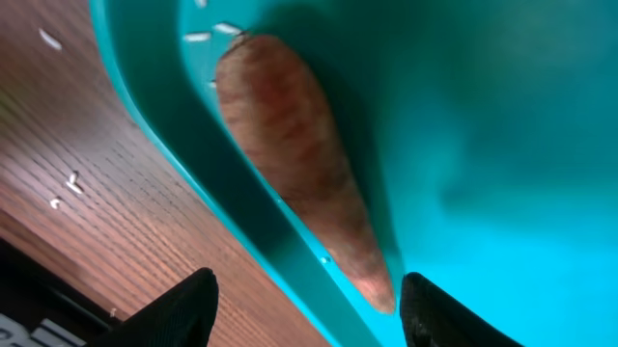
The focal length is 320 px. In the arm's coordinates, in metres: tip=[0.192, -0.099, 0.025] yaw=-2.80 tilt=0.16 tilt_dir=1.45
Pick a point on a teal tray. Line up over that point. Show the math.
Teal tray: at (470, 83)
Spot straight below the gripper: (310, 247)
Offset right in the image ≈ 0.045 m
Offset up in the image ≈ 0.054 m
Image right, in the arm's axes = (cos(yaw), sin(yaw)) = (cos(-2.80), sin(-2.80)) = (-0.942, -0.335)
Image up, in the arm's axes = (-sin(yaw), cos(yaw)) = (0.335, -0.942)
Move = offset right · image right + offset up · image up = 0.045 · (-0.942, -0.335) + 0.054 · (0.335, -0.942) = (-0.024, -0.066) m
Target = tip + move = (0.192, -0.099) + (-0.024, -0.066) = (0.168, -0.165) m
Length of the move = √((-0.024)² + (-0.066)²) = 0.070 m
Already lined up (within 0.02 m)? 0.070 ≥ 0.02, so no
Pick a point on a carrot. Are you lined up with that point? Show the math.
Carrot: at (277, 117)
Spot straight below the gripper: (310, 247)
Offset right in the image ≈ -0.007 m
Offset up in the image ≈ 0.051 m
Image right, in the arm's axes = (cos(yaw), sin(yaw)) = (cos(-2.80), sin(-2.80)) = (-0.942, -0.335)
Image up, in the arm's axes = (-sin(yaw), cos(yaw)) = (0.335, -0.942)
Move = offset right · image right + offset up · image up = -0.007 · (-0.942, -0.335) + 0.051 · (0.335, -0.942) = (0.024, -0.046) m
Target = tip + move = (0.192, -0.099) + (0.024, -0.046) = (0.216, -0.145) m
Length of the move = √(0.024² + (-0.046)²) = 0.052 m
Lined up (within 0.02 m)? 0.052 ≥ 0.02, so no
